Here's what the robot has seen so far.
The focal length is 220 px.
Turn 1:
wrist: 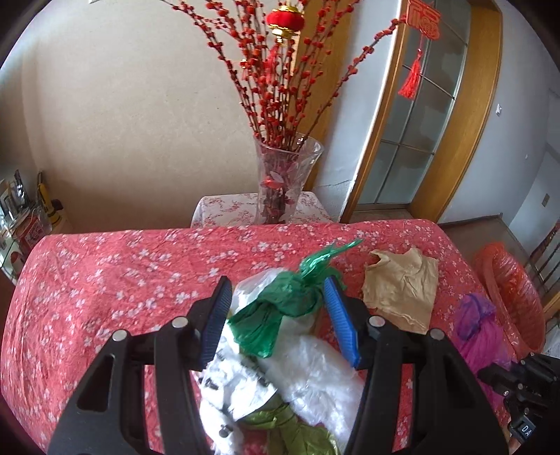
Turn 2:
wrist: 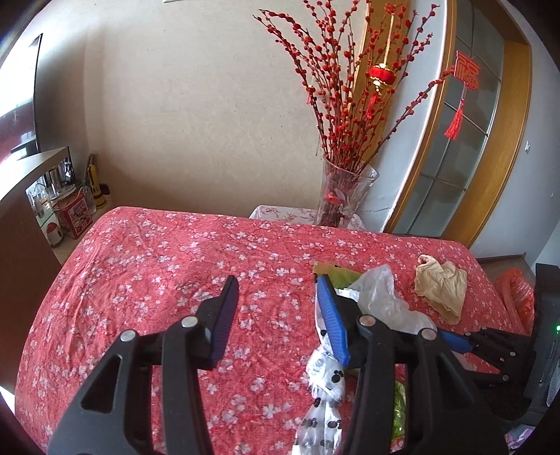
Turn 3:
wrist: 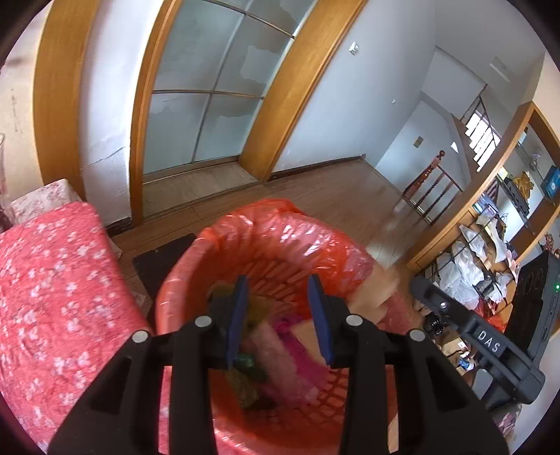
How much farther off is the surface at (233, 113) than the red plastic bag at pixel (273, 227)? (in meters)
Around 0.999 metres

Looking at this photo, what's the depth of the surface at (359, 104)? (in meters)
Around 1.805 metres

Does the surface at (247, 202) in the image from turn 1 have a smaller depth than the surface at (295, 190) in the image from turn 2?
Yep

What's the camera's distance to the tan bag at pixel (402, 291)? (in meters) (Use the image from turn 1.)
Around 0.201 metres

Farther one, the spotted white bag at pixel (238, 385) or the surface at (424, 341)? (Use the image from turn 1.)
The spotted white bag at pixel (238, 385)

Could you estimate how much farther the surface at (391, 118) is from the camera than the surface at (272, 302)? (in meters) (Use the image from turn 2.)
Around 0.463 metres

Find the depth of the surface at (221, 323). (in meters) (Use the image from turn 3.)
Around 0.078 metres

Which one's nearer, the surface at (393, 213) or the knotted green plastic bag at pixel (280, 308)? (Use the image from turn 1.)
The knotted green plastic bag at pixel (280, 308)

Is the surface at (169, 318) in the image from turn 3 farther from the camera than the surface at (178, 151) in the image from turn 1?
Nope

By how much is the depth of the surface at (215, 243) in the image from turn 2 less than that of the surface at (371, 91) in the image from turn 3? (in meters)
1.480 metres

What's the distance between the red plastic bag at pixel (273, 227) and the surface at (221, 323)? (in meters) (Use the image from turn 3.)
Around 0.192 metres

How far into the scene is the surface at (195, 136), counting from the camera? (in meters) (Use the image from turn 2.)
Around 0.668 metres

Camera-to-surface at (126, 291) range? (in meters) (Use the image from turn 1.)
Around 0.163 metres

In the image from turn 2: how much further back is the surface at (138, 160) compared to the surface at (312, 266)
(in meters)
Around 0.445 metres

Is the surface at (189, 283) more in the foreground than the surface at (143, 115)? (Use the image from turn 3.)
Yep

